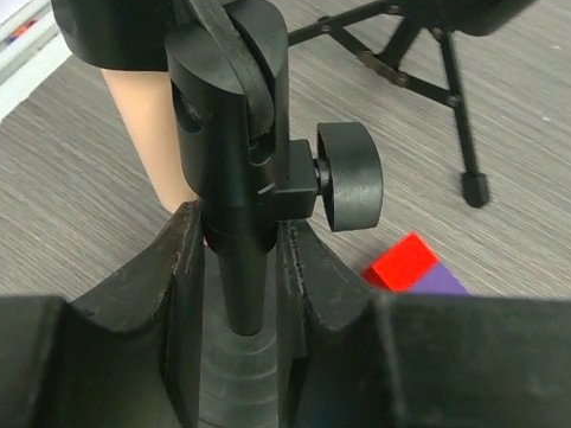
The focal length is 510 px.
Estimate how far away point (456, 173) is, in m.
0.318
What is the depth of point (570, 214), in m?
0.315
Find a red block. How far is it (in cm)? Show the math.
Location: (398, 269)
Opposite edges: (386, 252), (414, 282)
Size in the image = √((414 − 386)² + (282 − 252)²) = 41 px
Physical size ≈ 1.9 cm
Depth = focal length × physical size ÷ size in the image = 510 × 1.9 ÷ 41 = 23.6 cm
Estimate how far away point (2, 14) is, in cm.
35.7
